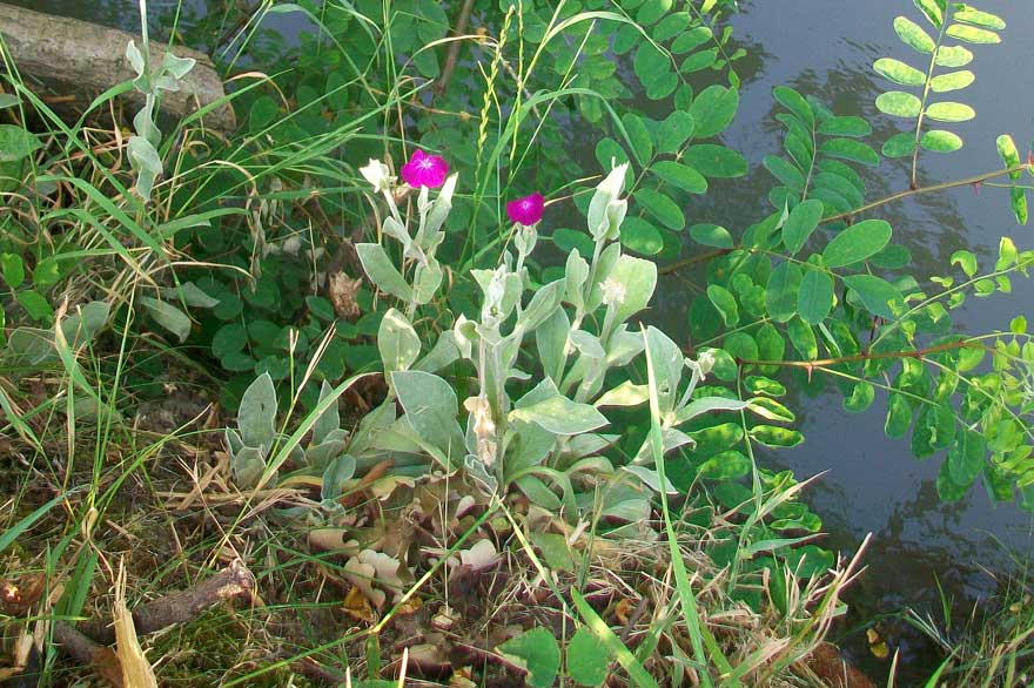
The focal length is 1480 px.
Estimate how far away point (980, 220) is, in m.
1.366
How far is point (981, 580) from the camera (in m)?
1.240
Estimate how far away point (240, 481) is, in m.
0.874
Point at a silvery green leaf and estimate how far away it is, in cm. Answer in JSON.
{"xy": [561, 416], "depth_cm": 81.6}
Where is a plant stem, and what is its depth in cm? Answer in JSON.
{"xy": [864, 356], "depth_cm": 102.4}
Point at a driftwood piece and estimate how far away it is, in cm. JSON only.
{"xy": [178, 605], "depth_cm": 76.8}
